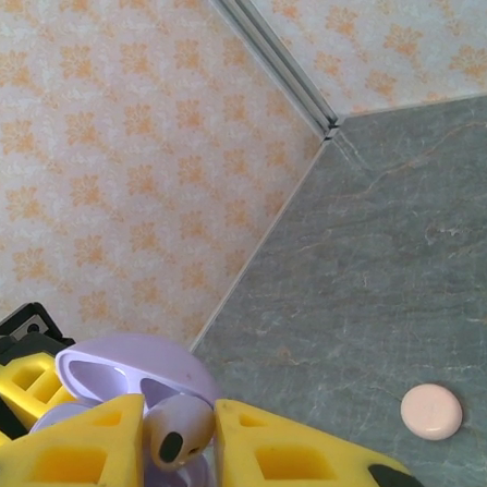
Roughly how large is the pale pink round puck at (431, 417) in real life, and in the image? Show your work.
Physical size ≈ 4.8 cm
Endpoints: (431, 384), (431, 439)
Apparent size = 439 - 384 = 55 px
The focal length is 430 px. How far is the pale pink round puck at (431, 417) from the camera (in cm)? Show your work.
Depth = focal length * physical size / apparent size = 430 * 4.8 / 55 = 37.5 cm
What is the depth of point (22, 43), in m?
0.599
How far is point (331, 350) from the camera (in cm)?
51.0
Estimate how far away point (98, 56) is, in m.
0.649
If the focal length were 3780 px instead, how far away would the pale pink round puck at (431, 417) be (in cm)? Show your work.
Depth = focal length * physical size / apparent size = 3780 * 4.8 / 55 = 329.9 cm
